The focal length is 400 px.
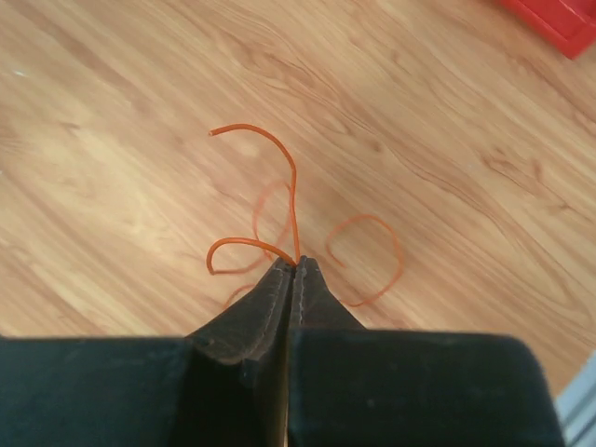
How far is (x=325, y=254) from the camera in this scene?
0.363 meters

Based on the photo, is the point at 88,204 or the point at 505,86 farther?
the point at 88,204

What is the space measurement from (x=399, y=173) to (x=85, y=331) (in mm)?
332

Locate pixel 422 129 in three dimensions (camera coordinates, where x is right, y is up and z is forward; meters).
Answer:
(0.111, 0.083, 0.353)

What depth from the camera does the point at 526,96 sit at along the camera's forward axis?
34.3cm

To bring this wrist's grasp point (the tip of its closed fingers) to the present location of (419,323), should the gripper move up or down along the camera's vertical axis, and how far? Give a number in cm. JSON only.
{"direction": "down", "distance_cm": 7.2}

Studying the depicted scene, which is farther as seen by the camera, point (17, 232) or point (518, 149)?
point (17, 232)

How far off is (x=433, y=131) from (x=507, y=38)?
0.343 feet

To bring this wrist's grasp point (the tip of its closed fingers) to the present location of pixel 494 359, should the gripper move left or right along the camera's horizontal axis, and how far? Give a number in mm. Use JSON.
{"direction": "right", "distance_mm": 19}

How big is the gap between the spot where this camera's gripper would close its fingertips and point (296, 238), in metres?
0.213

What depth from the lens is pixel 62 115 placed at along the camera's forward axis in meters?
0.388

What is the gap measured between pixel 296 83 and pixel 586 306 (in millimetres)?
324

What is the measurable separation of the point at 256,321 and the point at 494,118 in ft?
1.107

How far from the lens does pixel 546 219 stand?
34.3 cm

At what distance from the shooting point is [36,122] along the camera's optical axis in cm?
39.1

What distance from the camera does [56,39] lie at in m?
0.388

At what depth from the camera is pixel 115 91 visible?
38.2cm

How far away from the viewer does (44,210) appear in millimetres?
391

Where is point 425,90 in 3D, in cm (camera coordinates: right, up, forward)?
(11.4, 11.8, 35.2)

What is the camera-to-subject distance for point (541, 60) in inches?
13.46

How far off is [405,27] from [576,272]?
26.4 cm

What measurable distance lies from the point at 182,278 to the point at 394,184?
0.214 m

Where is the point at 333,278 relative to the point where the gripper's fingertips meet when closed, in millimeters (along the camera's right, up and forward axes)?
(35, -33, 213)

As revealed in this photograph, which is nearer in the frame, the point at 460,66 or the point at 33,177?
the point at 460,66

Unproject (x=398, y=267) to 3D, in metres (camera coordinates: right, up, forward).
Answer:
(0.090, -0.040, 0.356)
